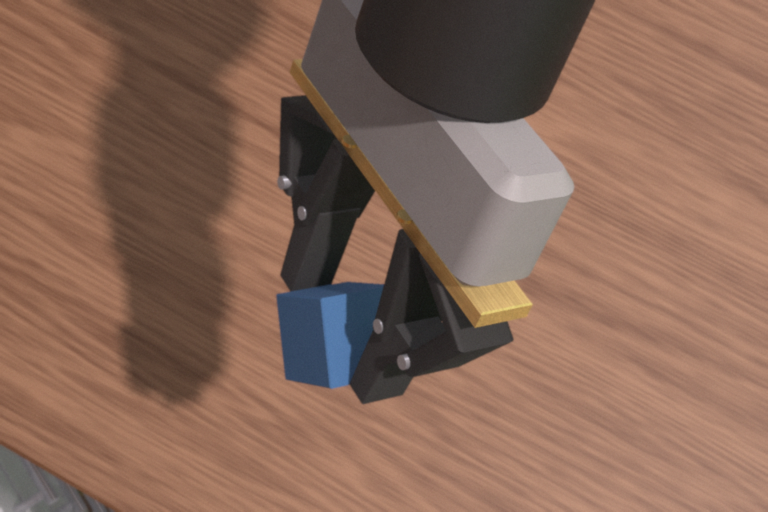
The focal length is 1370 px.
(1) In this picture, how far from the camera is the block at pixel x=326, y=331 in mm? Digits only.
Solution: 435
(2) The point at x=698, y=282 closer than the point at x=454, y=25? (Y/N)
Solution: N
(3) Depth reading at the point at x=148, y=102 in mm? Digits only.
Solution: 729
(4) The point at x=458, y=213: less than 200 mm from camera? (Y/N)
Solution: N
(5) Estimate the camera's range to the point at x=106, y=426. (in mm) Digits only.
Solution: 685
